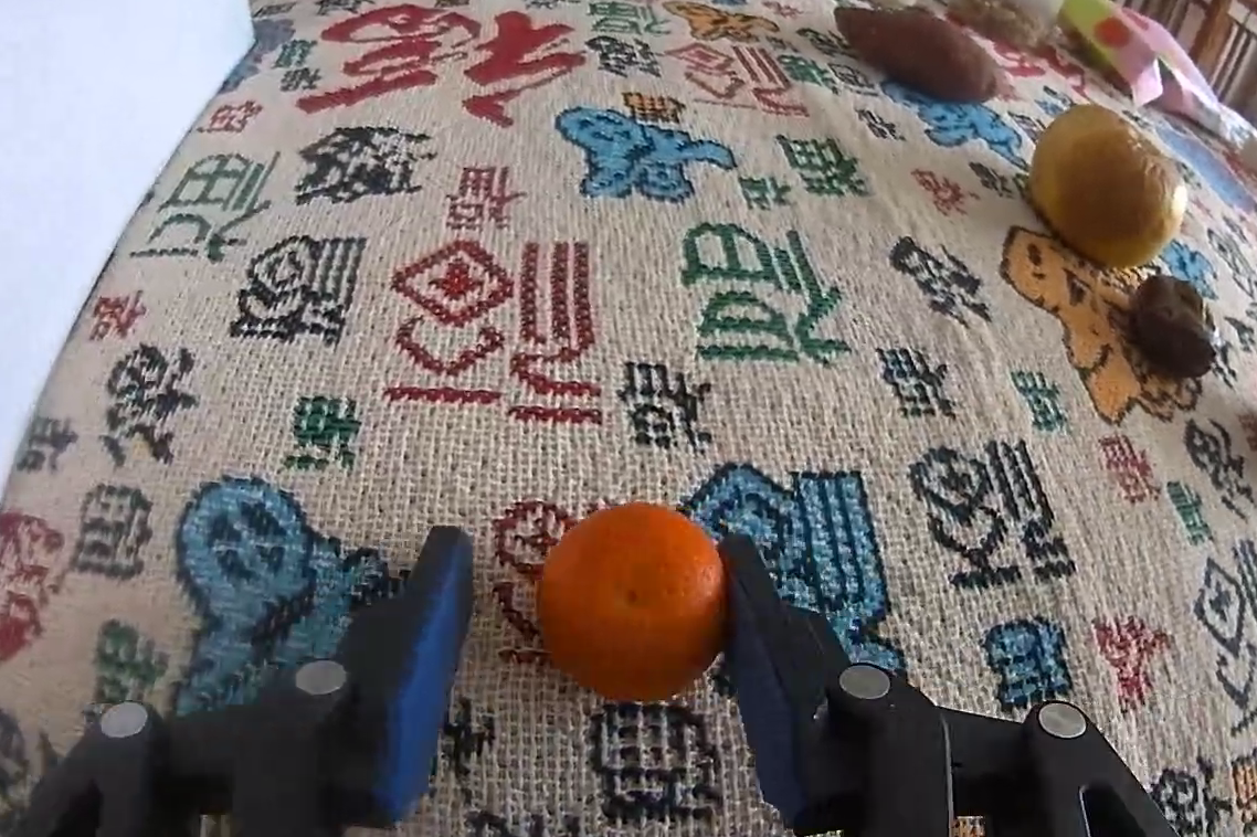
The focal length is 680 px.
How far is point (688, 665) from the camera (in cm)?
9.9
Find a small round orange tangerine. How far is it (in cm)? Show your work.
Pixel: (630, 599)
Opposite edges: (537, 602), (725, 602)
Apparent size = 725 - 537 = 188 px
True size: about 2.9 cm
Depth = focal length * true size / apparent size = 680 * 2.9 / 188 = 10.5 cm
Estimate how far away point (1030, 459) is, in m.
0.149
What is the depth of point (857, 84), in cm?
27.8
